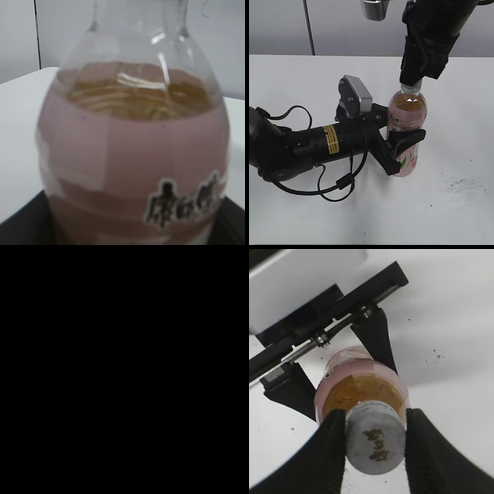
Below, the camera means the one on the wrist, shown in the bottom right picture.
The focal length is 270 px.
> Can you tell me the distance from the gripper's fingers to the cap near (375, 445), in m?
0.007
